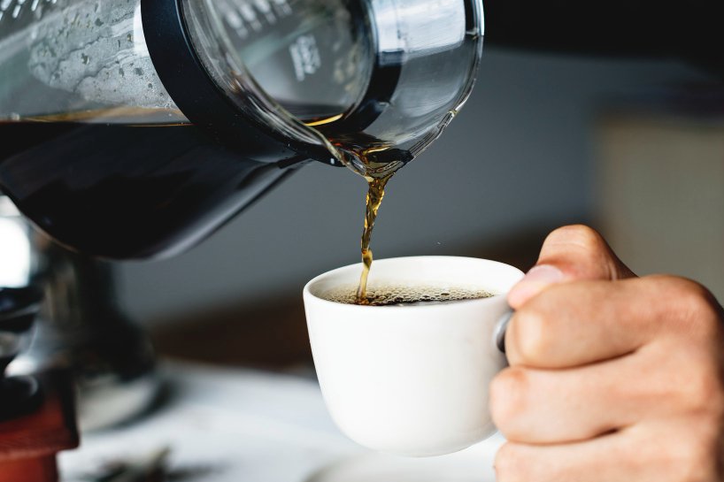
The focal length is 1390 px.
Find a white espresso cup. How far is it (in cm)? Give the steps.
Location: (411, 354)
Endpoints: (338, 426), (501, 263)
Size in the image = √((501 − 338)² + (426 − 263)²) = 231 px
True size ≈ 6.9 cm
Depth = focal length × true size ÷ size in the image = 1390 × 6.9 ÷ 231 = 41.5 cm
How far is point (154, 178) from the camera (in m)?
0.481
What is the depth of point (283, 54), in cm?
55.4
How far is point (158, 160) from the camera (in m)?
0.475
